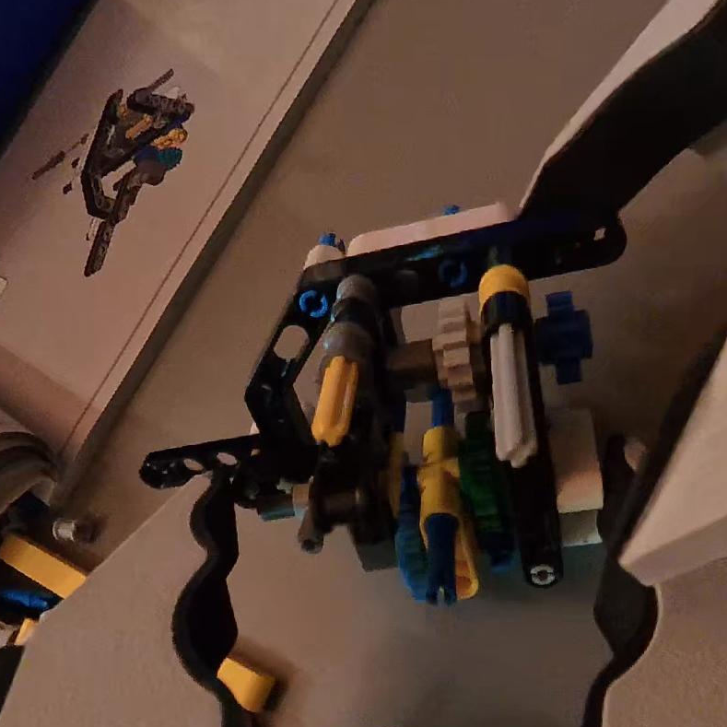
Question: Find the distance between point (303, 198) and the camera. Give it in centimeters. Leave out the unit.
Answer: 22.9

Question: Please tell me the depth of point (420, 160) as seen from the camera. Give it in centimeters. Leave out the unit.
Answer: 21.4

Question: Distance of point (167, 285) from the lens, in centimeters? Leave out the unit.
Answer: 23.3

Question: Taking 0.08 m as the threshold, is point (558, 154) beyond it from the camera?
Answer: yes

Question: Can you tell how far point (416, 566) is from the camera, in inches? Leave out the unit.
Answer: 4.9

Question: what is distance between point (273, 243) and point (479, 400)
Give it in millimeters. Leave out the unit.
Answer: 122

